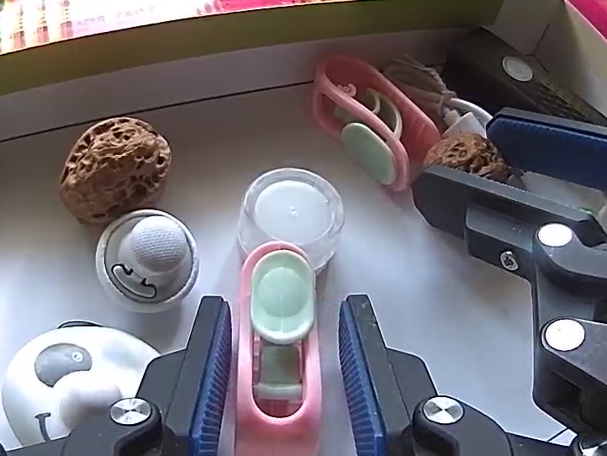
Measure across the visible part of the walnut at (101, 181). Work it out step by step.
Real size ≈ 3.0 cm
Edges: (71, 212), (153, 129)
Size in pixels = √((153 - 71)² + (212 - 129)²) = 117 px
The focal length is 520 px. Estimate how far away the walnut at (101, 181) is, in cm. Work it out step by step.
Depth = focal length × real size / size in pixels = 520 × 3.0 / 117 = 13.3 cm
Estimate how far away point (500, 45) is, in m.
0.180
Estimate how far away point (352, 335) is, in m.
0.106
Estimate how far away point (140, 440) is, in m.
0.073
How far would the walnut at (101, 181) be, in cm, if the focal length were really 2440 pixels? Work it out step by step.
Depth = focal length × real size / size in pixels = 2440 × 3.0 / 117 = 62.6 cm
